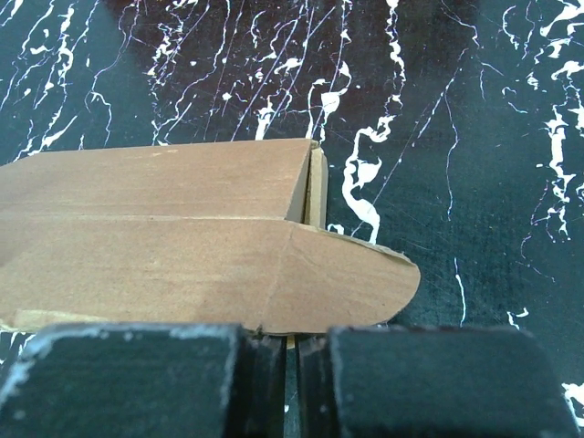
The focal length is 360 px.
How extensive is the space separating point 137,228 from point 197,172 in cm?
5.1

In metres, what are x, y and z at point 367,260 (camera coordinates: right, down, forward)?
(0.020, 0.011, 0.100)

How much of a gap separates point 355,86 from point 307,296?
0.207 m

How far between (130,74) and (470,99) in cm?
26.6

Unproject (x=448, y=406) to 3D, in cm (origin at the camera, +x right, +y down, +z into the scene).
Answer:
(1.3, 1.6, 3.0)

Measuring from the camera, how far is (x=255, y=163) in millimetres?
161

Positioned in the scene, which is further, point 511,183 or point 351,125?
point 351,125

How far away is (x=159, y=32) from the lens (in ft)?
1.016

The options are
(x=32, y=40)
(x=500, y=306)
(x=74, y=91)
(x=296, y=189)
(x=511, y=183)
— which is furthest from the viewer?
(x=32, y=40)

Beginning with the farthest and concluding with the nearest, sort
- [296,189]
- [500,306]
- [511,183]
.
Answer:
[511,183], [500,306], [296,189]

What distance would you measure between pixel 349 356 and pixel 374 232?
0.189 metres

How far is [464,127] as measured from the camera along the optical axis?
23.2 centimetres

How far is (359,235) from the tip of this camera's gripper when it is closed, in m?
0.081

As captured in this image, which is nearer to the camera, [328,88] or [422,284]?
[422,284]

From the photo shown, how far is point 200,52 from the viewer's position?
11.53 inches

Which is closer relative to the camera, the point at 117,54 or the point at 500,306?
the point at 500,306

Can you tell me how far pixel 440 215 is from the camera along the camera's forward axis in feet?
0.705

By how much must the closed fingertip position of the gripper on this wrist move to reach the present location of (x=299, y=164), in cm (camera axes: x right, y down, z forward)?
(0.4, -4.4, 0.6)

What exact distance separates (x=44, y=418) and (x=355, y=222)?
0.663 ft

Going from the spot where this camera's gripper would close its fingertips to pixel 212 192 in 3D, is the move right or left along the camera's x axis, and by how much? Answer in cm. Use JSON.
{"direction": "left", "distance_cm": 2.9}

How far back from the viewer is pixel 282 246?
0.101 metres

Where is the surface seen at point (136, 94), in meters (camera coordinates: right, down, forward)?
(-0.130, -0.105, 0.289)

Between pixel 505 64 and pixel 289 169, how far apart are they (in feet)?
0.633

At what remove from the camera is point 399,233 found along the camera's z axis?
0.215m

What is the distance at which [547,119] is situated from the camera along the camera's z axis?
0.734 ft

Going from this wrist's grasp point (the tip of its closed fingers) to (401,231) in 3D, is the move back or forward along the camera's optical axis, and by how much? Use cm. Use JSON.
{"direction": "forward", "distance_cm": 6.7}

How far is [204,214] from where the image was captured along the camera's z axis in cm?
11.7
